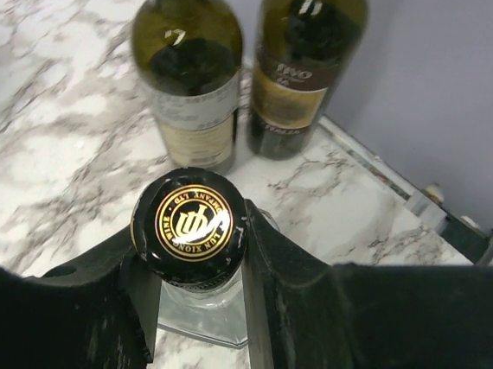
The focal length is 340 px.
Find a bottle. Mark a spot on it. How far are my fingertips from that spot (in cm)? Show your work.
Where the fingertips would meet: at (205, 208), depth ≈ 14.9 cm
Bottle: at (313, 9), depth ≈ 20.0 cm
Forward = object depth − fingertip depth = 20.0 − 14.9 = 5.1 cm
Right of the fingertips ≈ 6.2 cm
Down from the fingertips ≈ -11.1 cm
Straight-line distance = √(forward² + right² + down²) = √(5.1² + 6.2² + (-11.1)²) = 13.7 cm
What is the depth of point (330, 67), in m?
0.228
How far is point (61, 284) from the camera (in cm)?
5.6
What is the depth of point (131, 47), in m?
0.209
